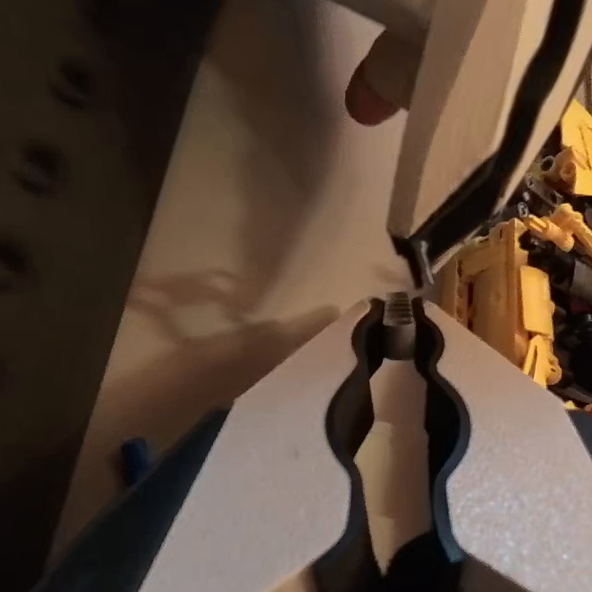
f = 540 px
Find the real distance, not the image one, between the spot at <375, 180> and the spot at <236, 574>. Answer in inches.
6 inches
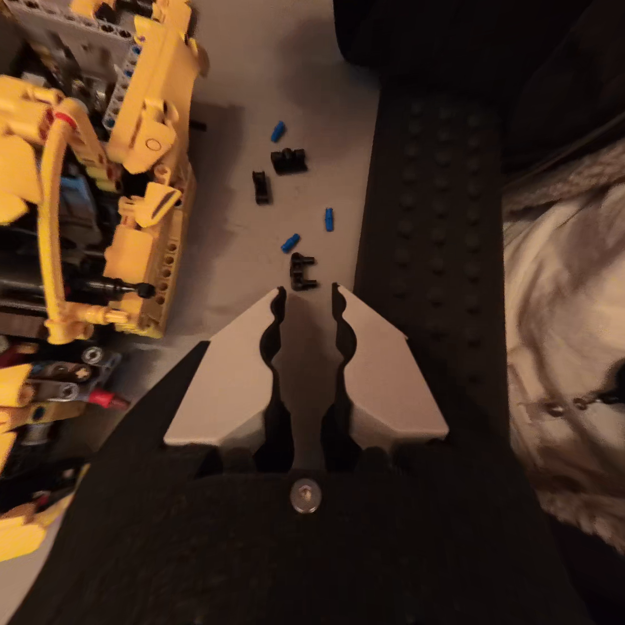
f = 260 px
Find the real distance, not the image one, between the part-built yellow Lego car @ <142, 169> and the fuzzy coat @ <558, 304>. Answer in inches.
10 inches
